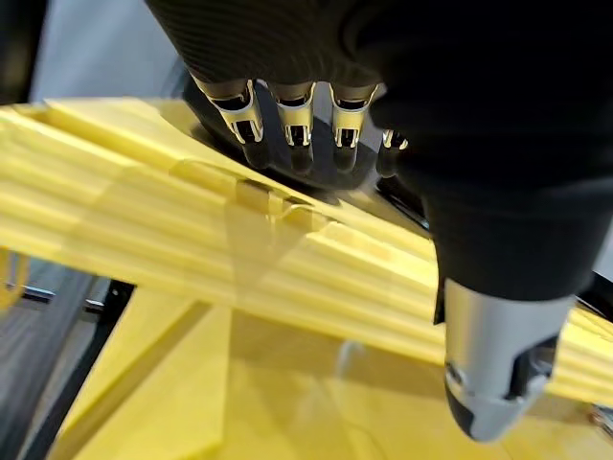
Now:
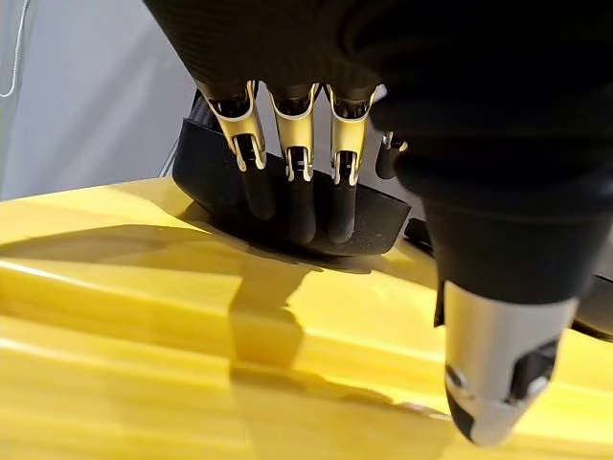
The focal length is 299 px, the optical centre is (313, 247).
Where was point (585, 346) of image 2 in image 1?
hidden
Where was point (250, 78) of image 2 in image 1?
on the gripper
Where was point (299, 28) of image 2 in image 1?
on the gripper
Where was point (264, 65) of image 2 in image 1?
on the gripper
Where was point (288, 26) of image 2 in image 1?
on the gripper
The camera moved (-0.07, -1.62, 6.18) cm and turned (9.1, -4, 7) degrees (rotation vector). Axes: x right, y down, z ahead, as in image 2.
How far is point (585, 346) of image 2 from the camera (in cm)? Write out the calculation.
Same point in image 1: hidden, so can't triangulate
Depth ≈ 19.5 cm
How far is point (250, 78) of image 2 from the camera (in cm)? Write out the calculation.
Same point in image 1: it moves with the camera, so can't triangulate
Depth ≈ 8.4 cm
